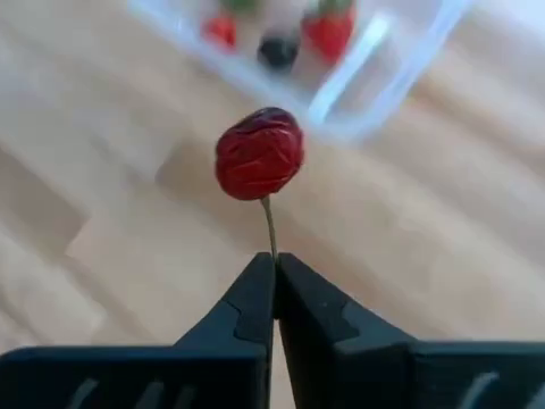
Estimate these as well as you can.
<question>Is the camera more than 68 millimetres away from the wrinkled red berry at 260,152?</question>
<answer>yes</answer>
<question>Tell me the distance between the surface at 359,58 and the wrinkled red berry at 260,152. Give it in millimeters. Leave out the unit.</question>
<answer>170</answer>
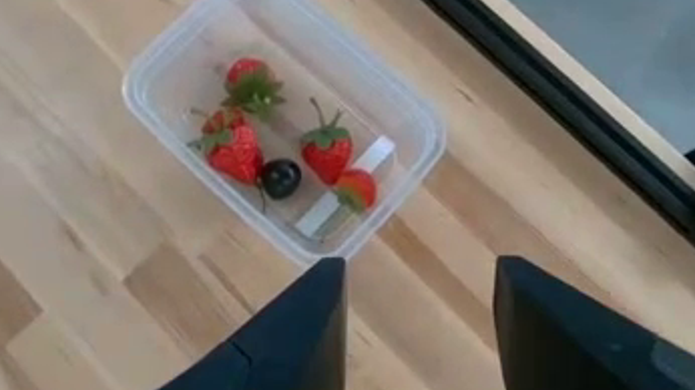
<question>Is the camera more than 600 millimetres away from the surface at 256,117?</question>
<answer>no</answer>
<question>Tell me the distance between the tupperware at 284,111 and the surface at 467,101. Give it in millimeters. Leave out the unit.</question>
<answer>125</answer>
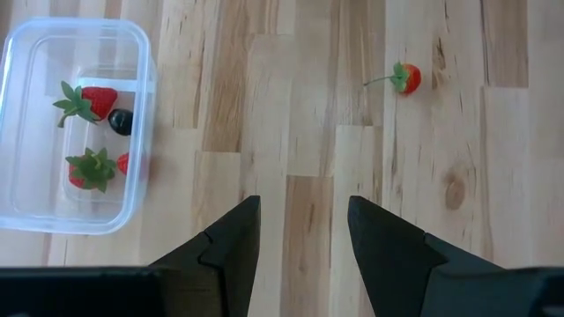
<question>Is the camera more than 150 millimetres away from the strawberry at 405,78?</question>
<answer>yes</answer>
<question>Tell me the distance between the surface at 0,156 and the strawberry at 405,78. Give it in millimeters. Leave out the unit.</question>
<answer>394</answer>
